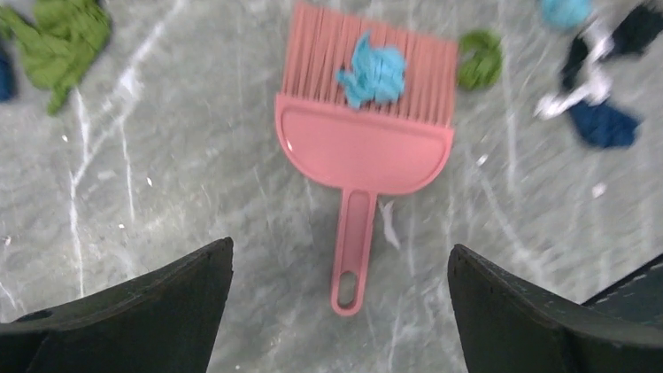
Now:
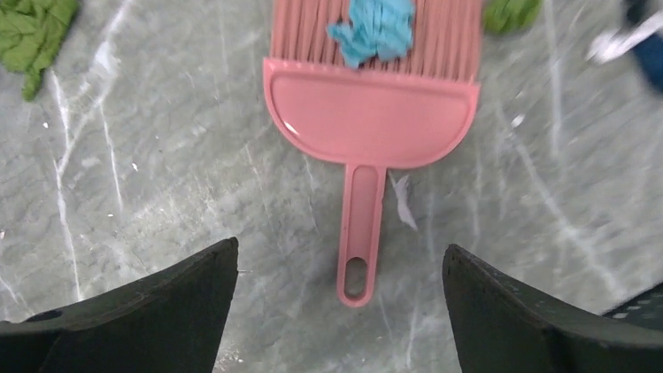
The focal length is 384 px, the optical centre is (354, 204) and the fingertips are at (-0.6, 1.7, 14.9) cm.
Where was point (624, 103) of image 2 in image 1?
[562, 151]
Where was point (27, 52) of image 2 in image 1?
[57, 71]
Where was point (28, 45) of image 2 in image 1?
[59, 65]
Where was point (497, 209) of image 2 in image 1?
[466, 233]
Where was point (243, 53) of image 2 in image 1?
[257, 88]
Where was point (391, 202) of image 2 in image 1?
[379, 224]
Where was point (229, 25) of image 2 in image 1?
[246, 63]
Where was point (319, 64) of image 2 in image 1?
[324, 102]
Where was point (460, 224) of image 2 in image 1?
[435, 244]
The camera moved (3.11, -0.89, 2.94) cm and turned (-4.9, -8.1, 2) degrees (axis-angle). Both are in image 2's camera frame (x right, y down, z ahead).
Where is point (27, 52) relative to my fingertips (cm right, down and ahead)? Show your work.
Same point in image 1: (57, 71)
Lens distortion: small
With the camera's turn undone = (57, 71) rotated by (4.9, 8.1, -2) degrees = (124, 56)
Parallax in x = 124 − 27 = 97 px
Pixels from centre = 124 − 354 = -230 px
Depth = (focal length × move right − pixels from centre × move ahead) / parallax = (384 × 3.11 − (-230) × 2.94) / 97 = (1194.24 − (-676.2)) / 97 = 1870.44 / 97 = 19.3 cm
Right of the camera ≈ -16.7 cm
Down from the camera ≈ -7.7 cm
Offset = (right, down, depth) − fingertips = (-16.7, -7.7, 19.3) − (-0.6, 1.7, 14.9) = (-16.1, -9.4, 4.4) cm
If I closed now, would that point be between the fingertips? no
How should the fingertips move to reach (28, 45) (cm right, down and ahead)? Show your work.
Same point in image 1: (59, 65)
Lens distortion: small
With the camera's turn undone = (59, 65) rotated by (4.9, 8.1, -2) degrees = (125, 51)
Parallax in x = 125 − 28 = 97 px
Pixels from centre = 125 − 354 = -229 px
Depth = (focal length × move right − pixels from centre × move ahead) / parallax = (384 × 3.11 − (-229) × 2.94) / 97 = (1194.24 − (-673.26)) / 97 = 1867.5 / 97 = 19.3 cm
Right of the camera ≈ -16.7 cm
Down from the camera ≈ -8.1 cm
Offset = (right, down, depth) − fingertips = (-16.7, -8.1, 19.3) − (-0.6, 1.7, 14.9) = (-16.1, -9.8, 4.4) cm
If I closed now, would that point be between the fingertips? no
